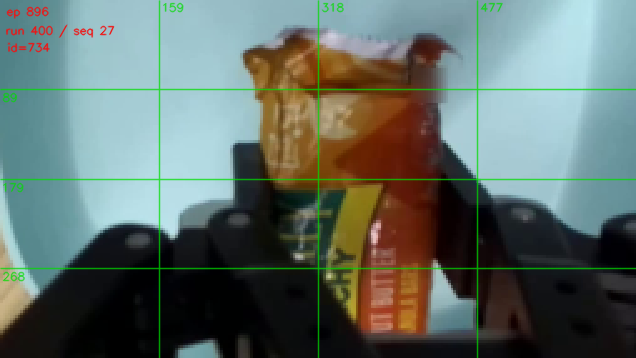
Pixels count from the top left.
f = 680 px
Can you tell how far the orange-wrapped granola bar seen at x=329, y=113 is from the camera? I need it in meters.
approx. 0.148 m
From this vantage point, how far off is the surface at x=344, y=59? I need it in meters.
approx. 0.148 m
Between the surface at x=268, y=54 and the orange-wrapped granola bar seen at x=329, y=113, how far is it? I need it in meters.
approx. 0.019 m
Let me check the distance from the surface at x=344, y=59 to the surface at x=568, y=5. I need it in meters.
approx. 0.094 m
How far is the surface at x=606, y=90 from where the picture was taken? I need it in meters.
approx. 0.215 m
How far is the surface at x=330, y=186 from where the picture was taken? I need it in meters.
approx. 0.152 m
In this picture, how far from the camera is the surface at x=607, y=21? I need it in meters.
approx. 0.210 m
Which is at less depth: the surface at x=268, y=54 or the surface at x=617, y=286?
the surface at x=617, y=286
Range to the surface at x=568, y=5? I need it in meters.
approx. 0.209 m
